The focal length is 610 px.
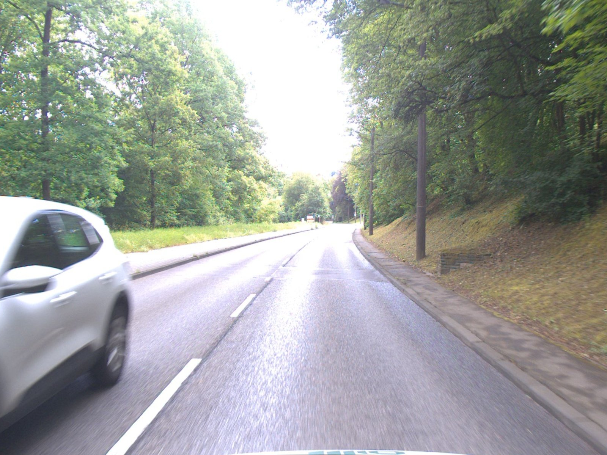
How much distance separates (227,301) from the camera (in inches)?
469

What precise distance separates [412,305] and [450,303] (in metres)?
0.89

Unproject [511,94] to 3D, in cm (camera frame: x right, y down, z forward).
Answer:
(552, -337, 1606)

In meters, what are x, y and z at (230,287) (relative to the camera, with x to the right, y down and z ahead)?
(-1.66, 1.32, 14.11)

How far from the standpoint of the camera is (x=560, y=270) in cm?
1121

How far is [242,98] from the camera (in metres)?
71.0

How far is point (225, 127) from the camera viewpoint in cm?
6837

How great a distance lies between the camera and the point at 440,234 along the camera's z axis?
81.6 feet

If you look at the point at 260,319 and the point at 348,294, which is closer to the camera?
the point at 260,319

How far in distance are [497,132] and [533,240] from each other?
3388 mm

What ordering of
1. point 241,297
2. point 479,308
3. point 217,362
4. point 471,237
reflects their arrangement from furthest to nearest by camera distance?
point 471,237
point 241,297
point 479,308
point 217,362

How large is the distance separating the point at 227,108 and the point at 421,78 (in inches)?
2159

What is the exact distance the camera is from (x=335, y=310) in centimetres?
1072

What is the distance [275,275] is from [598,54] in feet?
36.9

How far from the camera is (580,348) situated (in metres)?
7.12

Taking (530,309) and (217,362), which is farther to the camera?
(530,309)

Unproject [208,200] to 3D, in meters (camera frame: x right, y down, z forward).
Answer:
(-10.33, -2.89, 67.37)

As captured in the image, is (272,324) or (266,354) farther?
(272,324)

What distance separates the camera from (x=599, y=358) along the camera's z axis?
6507 mm

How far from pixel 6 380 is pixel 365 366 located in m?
3.83

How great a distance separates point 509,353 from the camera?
6.89 meters

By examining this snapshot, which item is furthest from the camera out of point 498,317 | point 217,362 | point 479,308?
point 479,308

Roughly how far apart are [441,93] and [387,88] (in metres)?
1.57
